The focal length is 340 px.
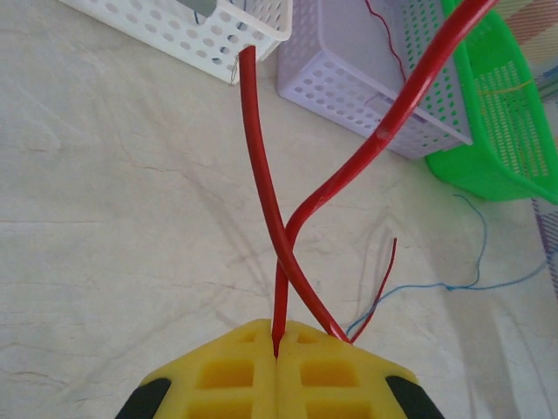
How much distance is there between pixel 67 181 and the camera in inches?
8.92

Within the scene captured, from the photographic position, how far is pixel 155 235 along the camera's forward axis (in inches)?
9.80

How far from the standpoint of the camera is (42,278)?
203mm

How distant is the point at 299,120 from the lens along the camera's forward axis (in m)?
0.375

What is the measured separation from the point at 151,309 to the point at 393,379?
0.666ft

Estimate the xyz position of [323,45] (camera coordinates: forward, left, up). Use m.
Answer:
(0.299, -0.043, 0.144)

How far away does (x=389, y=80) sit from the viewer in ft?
1.684

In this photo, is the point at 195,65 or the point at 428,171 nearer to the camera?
the point at 195,65

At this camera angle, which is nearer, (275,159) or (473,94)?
(275,159)

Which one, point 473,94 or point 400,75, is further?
point 400,75

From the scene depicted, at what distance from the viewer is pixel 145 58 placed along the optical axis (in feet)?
0.946

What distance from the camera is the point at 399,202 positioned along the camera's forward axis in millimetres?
437

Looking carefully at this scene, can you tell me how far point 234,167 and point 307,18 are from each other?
16.2 cm

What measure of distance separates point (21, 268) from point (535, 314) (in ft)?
2.315

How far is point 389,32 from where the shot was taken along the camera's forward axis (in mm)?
548

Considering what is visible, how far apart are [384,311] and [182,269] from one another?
222mm

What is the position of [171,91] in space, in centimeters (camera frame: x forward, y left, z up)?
(29.3, 8.8, 10.3)
